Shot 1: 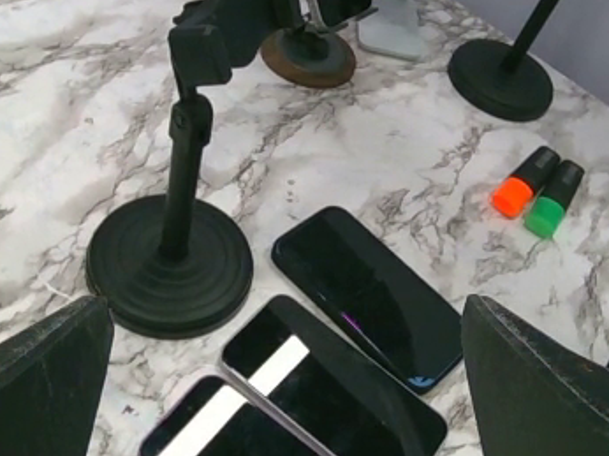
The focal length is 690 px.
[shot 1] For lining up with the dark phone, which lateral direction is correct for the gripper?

right

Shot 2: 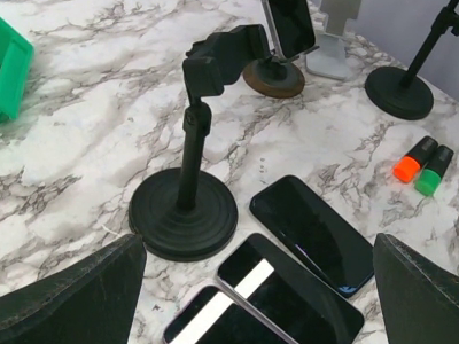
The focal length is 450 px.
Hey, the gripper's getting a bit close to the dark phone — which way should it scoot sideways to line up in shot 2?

right

